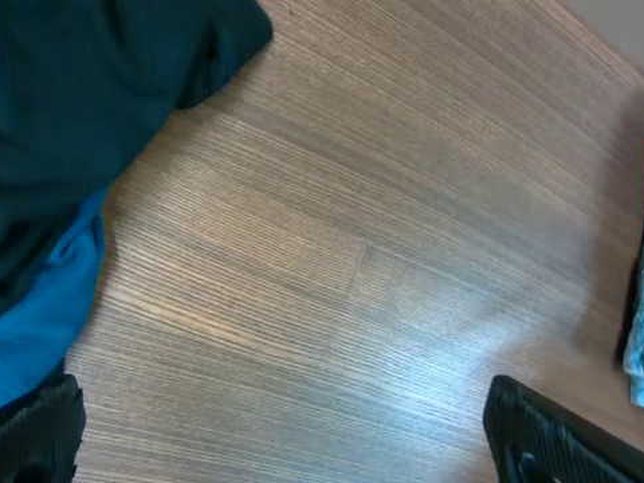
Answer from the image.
Which side of centre, right or left, is the only one the royal-blue garment @ (x=8, y=360) is present in?
left
Which vertical line of a 3x3 composition grid lies farther from the royal-blue garment @ (x=8, y=360): left or right?
right
